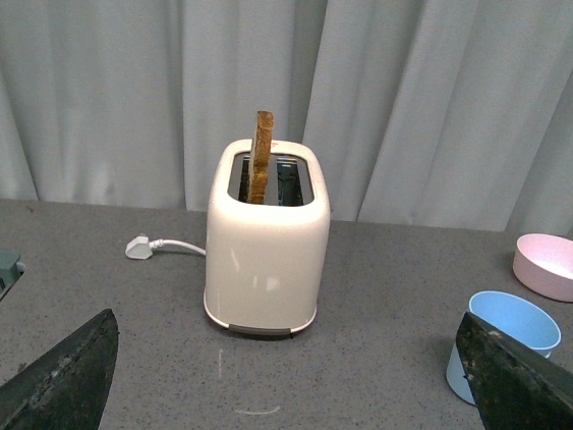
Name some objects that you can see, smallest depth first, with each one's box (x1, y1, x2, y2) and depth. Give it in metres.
1. brown bread slice: [247, 111, 274, 204]; 0.391 m
2. blue cup: [446, 291, 561, 405]; 0.407 m
3. white toaster: [204, 140, 330, 335]; 0.409 m

